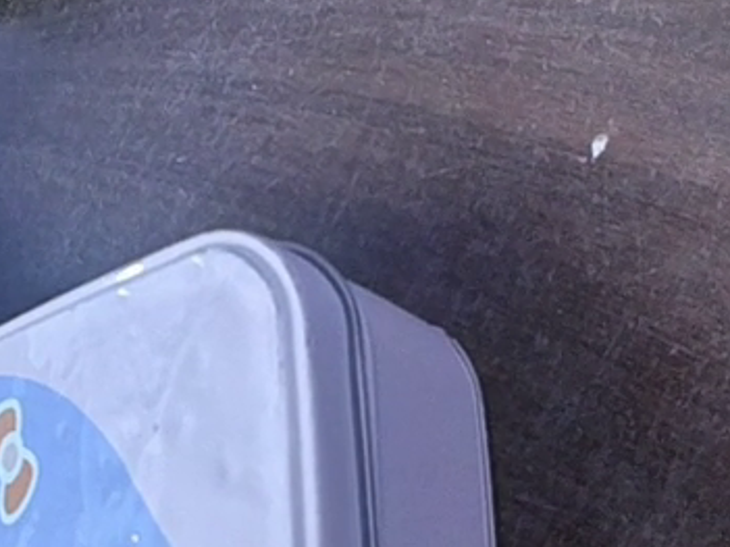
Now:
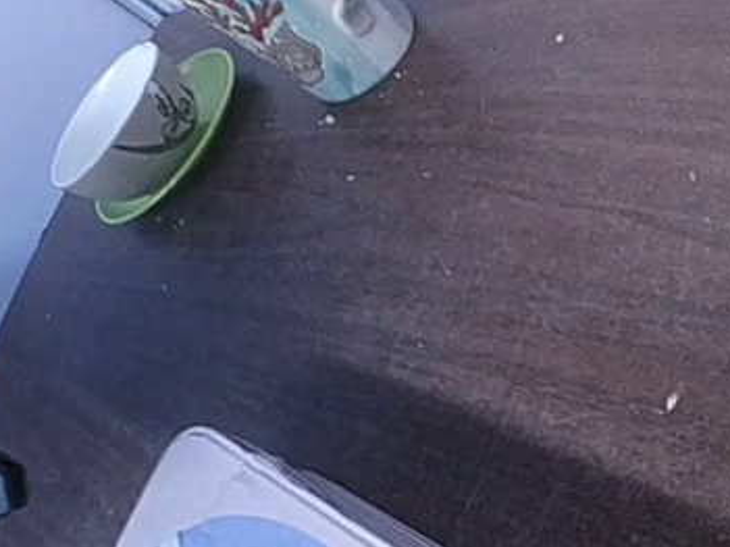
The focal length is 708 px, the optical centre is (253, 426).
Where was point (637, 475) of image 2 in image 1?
[546, 248]
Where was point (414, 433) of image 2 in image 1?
[241, 198]
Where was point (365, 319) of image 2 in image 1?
[191, 64]
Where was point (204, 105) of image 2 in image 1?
out of view
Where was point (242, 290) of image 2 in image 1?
[64, 53]
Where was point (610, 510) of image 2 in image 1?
[504, 299]
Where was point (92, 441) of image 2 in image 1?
out of view
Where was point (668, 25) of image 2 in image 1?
out of view
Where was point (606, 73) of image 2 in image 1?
out of view
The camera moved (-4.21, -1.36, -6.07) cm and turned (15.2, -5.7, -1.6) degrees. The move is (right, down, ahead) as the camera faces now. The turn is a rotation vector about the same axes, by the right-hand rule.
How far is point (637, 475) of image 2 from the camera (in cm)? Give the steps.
Match in image 1: (546, 248)
Lens distortion: too large to triangulate
Depth by eye ≈ 18.6 cm
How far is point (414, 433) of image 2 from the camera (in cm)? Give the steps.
Match in image 1: (241, 198)
Lens distortion: too large to triangulate
Depth by eye ≈ 25.3 cm
